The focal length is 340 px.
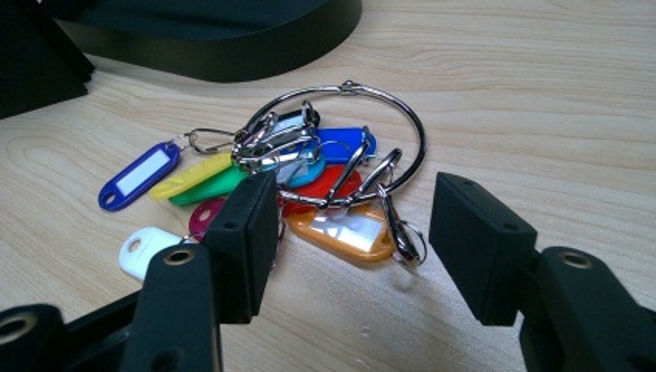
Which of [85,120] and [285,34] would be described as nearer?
[285,34]

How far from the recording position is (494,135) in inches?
6.12

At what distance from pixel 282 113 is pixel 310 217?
75mm

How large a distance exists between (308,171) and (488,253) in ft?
0.294

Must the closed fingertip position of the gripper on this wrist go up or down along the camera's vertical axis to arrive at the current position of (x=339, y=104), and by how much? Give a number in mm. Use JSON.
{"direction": "up", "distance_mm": 51}

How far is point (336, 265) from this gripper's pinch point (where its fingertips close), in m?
0.030

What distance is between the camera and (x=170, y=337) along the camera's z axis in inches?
1.91

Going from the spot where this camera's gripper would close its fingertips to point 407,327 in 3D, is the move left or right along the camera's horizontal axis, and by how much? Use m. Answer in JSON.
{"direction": "right", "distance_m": 0.018}

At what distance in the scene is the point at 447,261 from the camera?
91 mm

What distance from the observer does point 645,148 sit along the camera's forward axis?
139 millimetres

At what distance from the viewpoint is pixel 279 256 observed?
0.136 meters

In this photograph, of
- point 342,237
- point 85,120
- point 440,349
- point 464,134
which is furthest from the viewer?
point 85,120

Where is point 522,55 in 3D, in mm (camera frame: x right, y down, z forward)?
(109, -73, 187)

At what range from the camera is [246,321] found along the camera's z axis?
2.90 inches

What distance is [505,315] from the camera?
0.075 m

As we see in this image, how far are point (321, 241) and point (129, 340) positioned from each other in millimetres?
90

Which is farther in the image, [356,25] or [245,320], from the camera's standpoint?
[356,25]

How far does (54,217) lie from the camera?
17.1cm

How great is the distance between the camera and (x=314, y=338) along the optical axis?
11.5 cm

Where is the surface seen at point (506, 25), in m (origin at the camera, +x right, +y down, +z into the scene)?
(0.111, -0.099, 0.206)

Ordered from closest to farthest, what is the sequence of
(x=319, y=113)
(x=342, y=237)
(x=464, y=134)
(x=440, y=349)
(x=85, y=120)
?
(x=440, y=349)
(x=342, y=237)
(x=464, y=134)
(x=319, y=113)
(x=85, y=120)

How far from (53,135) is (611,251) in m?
0.299

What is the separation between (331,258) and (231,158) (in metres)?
0.065

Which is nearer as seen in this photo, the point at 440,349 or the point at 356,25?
the point at 440,349

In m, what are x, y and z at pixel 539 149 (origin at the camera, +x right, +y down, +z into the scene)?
(0.093, -0.016, 0.147)

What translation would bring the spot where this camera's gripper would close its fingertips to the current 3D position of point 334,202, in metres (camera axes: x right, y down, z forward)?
(-0.006, 0.000, 0.022)

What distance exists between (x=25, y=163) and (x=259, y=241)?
211 mm
